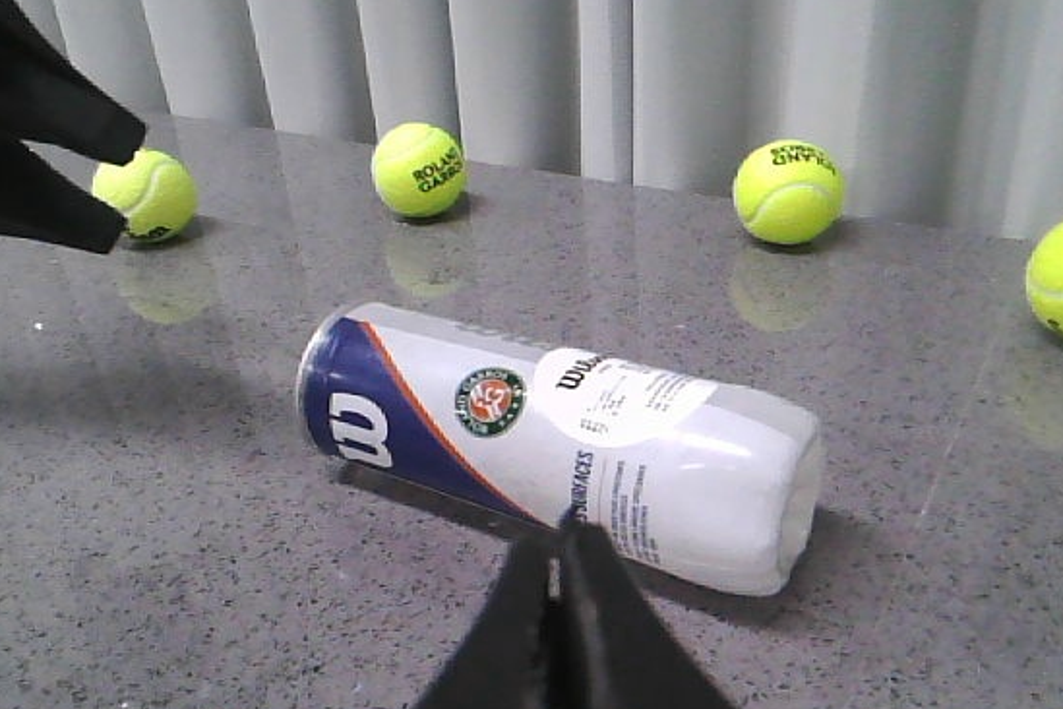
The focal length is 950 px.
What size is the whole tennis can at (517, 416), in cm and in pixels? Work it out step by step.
Real size: about 21.7 cm
Opposite edges: (308, 346), (811, 514)
Size in pixels = sqrt((811 - 308)^2 + (514 - 346)^2) = 530 px
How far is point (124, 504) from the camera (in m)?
0.43
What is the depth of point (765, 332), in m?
0.54
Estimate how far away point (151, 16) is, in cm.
96.5
